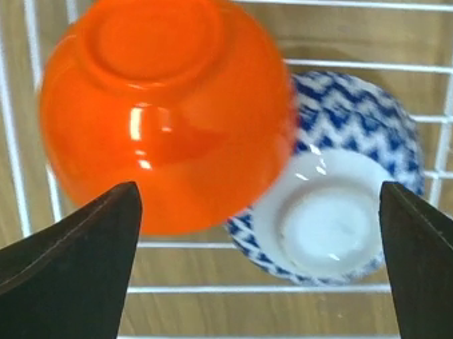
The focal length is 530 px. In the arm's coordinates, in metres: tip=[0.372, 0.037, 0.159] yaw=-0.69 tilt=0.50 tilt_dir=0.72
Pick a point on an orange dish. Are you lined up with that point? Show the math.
Orange dish: at (166, 92)
Spot straight below the gripper: (250, 124)
Offset right in the picture ≈ -0.029 m
Offset up in the picture ≈ 0.016 m
Picture right, in the arm's axes = (cos(yaw), sin(yaw)) = (cos(-0.69), sin(-0.69)) = (0.771, -0.637)
Picture up, in the arm's axes = (-sin(yaw), cos(yaw)) = (0.637, 0.771)
Move = offset right × picture right + offset up × picture up = -0.029 × (0.771, -0.637) + 0.016 × (0.637, 0.771) = (-0.012, 0.031) m
New position = tip + move = (0.372, 0.037) + (-0.012, 0.031) = (0.360, 0.068) m
Length of the move = √((-0.012)² + 0.031²) = 0.033 m
Lined up (within 0.02 m)? 0.033 ≥ 0.02, so no
